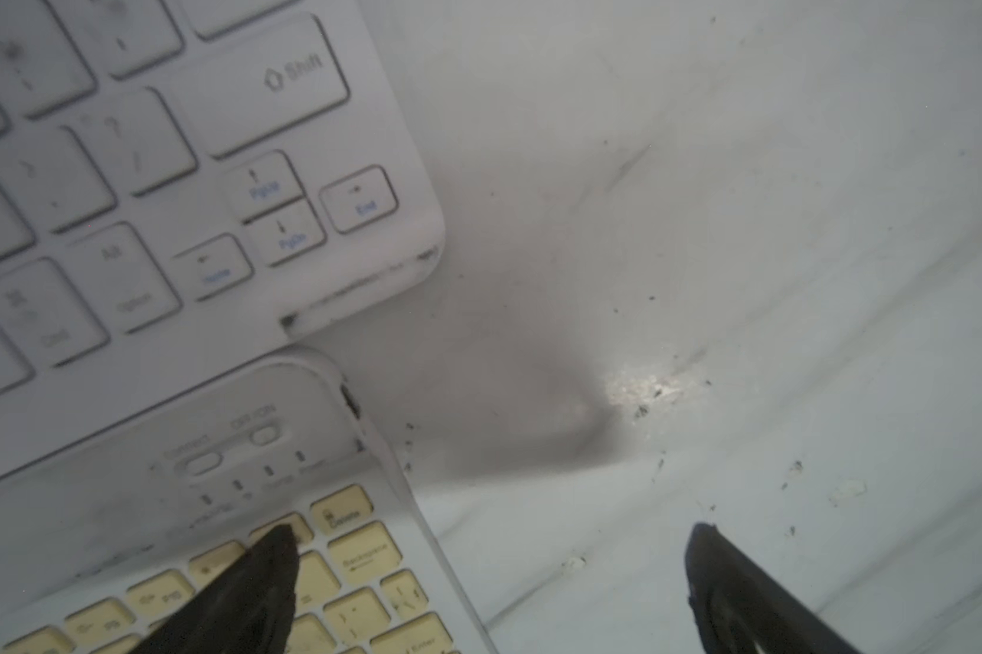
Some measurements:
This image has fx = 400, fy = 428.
the yellow keypad at <367, 555> real width (millimetres):
17
the yellow keypad at <367, 555> depth value (millimetres):
112
